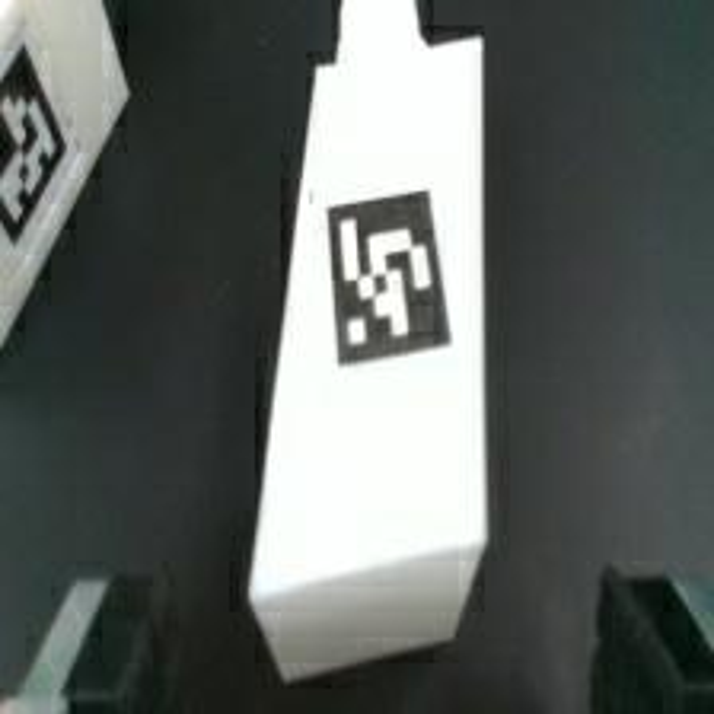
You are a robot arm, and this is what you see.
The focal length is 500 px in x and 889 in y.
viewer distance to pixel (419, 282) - 9 cm
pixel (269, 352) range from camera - 12 cm
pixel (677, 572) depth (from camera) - 11 cm
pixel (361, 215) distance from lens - 9 cm
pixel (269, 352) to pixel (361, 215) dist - 4 cm
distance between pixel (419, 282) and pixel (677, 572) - 7 cm
